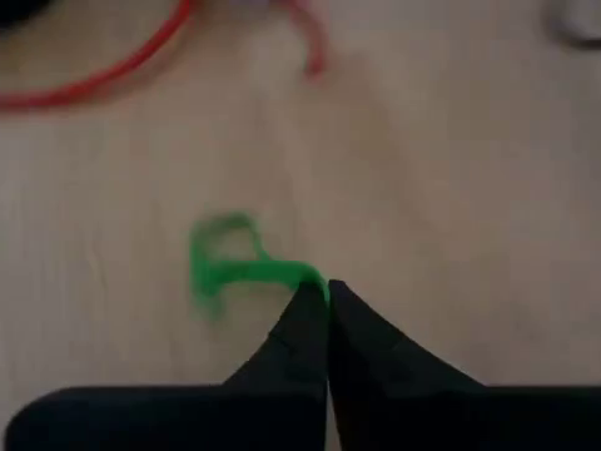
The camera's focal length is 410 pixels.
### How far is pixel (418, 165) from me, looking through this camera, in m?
0.140 metres.

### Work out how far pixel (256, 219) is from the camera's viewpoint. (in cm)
13.1 centimetres.

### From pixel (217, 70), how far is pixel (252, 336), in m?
0.100 metres.

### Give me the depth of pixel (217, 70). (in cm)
15.5 centimetres.

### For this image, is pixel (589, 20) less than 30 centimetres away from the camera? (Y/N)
Y.

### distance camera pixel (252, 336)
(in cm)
11.6 centimetres.

